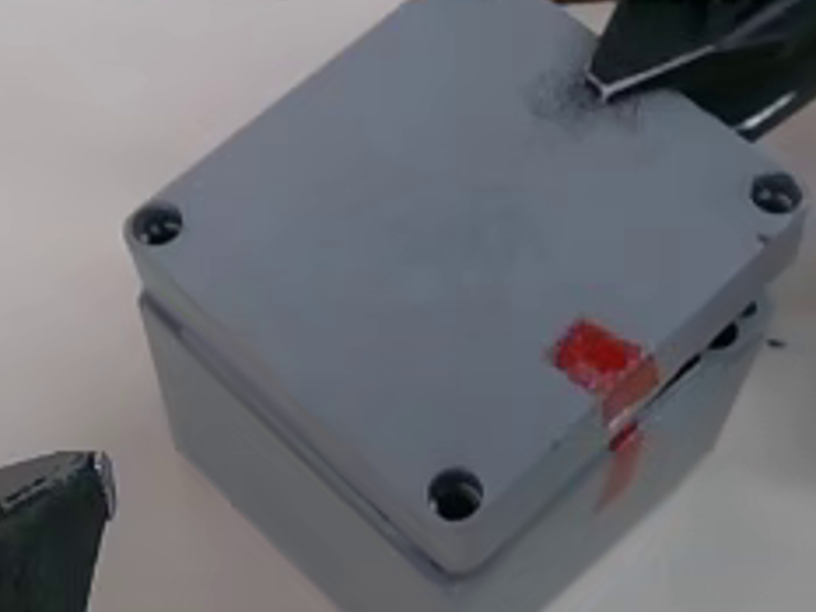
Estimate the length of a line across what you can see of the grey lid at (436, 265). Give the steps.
Real size ~ 6.8 cm
Edge pixels: (276, 426), (601, 102)
Size in pixels = sqrt((601 - 276)**2 + (426 - 102)**2) = 459 px
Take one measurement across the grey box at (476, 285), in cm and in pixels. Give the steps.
Real size ~ 9.7 cm
Edge pixels: (236, 505), (680, 99)
Size in pixels = sqrt((680 - 236)**2 + (505 - 99)**2) = 602 px
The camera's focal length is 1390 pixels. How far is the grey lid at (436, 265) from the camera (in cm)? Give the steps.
Distance from the camera = focal length * real size / size in pixels = 1390 * 6.8 / 459 = 20.6 cm
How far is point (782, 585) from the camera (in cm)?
24.4
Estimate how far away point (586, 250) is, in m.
0.20
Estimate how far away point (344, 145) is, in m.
0.20
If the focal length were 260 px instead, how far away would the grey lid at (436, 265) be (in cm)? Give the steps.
Distance from the camera = focal length * real size / size in pixels = 260 * 6.8 / 459 = 3.9 cm
